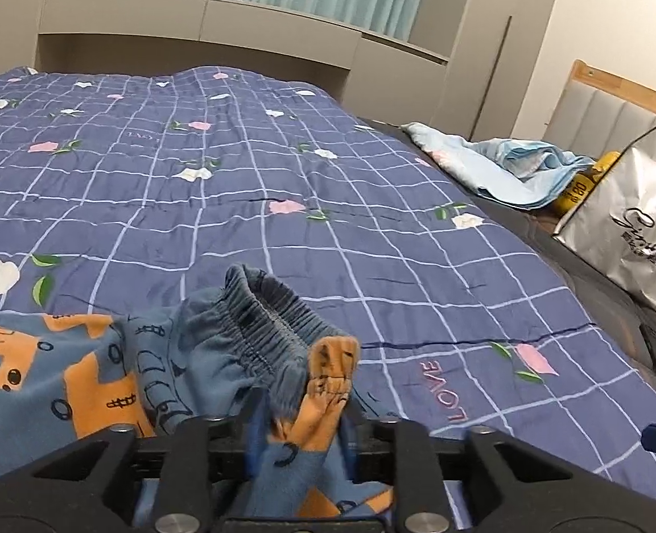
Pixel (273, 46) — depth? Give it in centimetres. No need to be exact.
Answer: approx. 165 centimetres
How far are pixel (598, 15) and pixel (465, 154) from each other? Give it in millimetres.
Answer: approx. 1451 millimetres
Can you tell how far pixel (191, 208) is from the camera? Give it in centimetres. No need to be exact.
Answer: approx. 42 centimetres
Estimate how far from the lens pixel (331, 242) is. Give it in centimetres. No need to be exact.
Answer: approx. 40 centimetres
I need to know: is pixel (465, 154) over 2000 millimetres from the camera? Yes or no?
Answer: no
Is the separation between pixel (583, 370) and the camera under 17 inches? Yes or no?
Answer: yes
